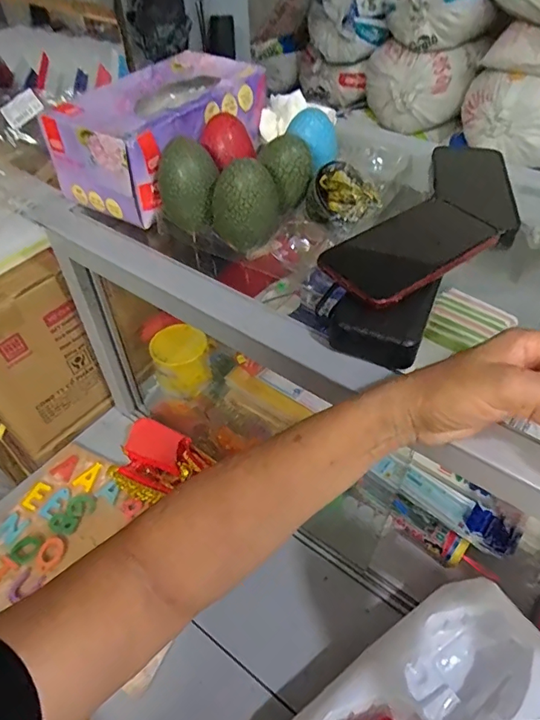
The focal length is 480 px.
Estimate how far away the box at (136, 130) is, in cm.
53.9
